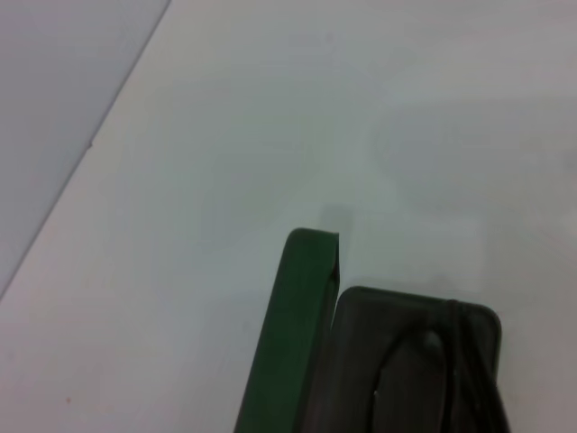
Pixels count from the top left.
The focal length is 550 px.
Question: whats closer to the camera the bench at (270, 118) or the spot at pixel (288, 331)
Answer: The spot at pixel (288, 331)

